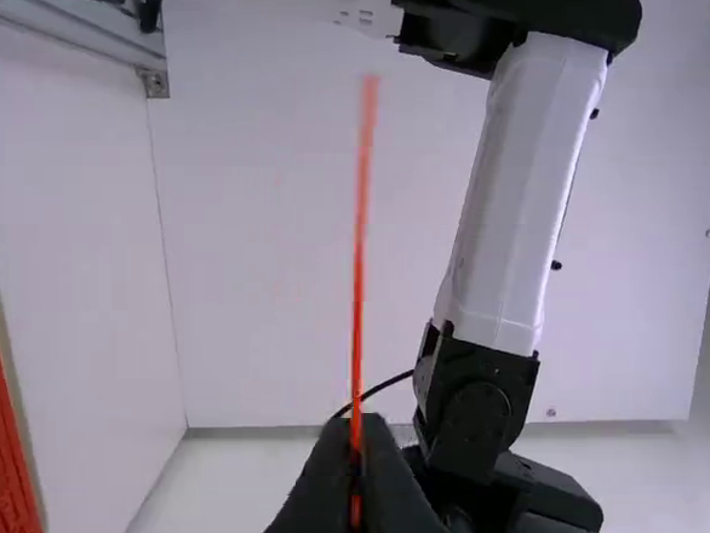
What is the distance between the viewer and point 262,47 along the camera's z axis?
750mm

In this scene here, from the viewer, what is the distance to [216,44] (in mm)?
747

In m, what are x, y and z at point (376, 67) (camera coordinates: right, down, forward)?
(0.034, -0.320, 0.762)

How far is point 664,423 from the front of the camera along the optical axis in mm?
955

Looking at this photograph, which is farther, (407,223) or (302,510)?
(407,223)

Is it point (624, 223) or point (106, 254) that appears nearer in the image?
point (106, 254)

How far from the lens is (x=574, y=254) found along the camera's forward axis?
839mm

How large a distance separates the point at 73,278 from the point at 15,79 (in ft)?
0.722

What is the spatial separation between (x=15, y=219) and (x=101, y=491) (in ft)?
1.217

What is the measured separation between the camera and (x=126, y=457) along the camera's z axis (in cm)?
68.2

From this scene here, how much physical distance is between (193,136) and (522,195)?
65.6 centimetres

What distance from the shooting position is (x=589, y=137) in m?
0.788

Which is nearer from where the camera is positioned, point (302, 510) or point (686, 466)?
point (302, 510)

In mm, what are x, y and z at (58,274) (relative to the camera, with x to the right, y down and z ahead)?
(-335, 9, 532)

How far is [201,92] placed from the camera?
76.4 centimetres

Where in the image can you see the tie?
(358, 324)

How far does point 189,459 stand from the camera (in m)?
0.860

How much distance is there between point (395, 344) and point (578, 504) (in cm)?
60.7
